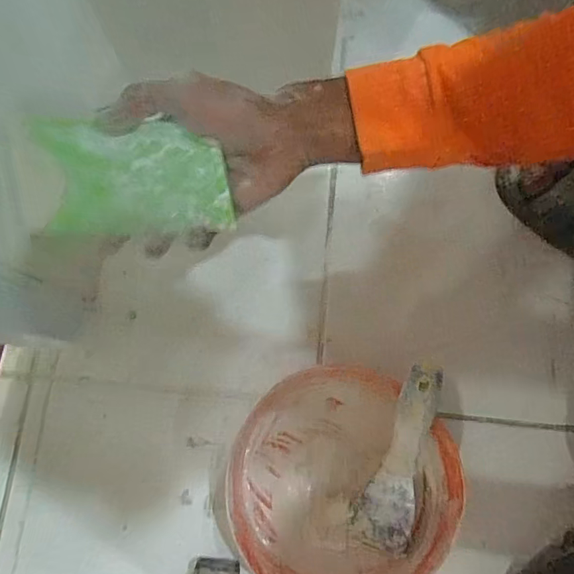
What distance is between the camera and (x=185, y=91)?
0.285m

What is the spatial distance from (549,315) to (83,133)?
1.607ft

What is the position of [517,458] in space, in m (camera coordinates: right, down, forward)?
(0.238, 0.177, 0.462)

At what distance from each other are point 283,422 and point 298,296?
0.445ft

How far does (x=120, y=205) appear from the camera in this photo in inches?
12.80

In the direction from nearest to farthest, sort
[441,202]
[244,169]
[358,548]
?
[244,169]
[358,548]
[441,202]

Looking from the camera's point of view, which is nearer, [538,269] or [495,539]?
[495,539]

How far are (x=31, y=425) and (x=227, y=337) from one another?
217mm

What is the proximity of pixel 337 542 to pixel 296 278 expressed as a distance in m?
0.267

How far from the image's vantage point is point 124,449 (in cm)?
46.0

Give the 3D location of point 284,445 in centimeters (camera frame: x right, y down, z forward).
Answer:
(-0.2, 16.2, 45.7)

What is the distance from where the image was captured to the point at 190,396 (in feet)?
1.564

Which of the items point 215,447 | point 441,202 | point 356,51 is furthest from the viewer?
point 356,51

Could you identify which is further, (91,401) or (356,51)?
(356,51)

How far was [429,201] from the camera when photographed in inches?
20.25

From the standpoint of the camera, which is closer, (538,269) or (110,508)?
(110,508)

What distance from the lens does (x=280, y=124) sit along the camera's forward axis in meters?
0.309

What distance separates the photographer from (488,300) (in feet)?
1.628

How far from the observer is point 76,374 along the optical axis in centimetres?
47.0

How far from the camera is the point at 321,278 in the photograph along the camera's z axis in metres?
0.504

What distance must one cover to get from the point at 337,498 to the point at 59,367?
1.036ft

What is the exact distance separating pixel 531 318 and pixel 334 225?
241 mm

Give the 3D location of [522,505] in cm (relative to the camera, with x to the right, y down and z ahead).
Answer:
(23.7, 22.0, 45.0)
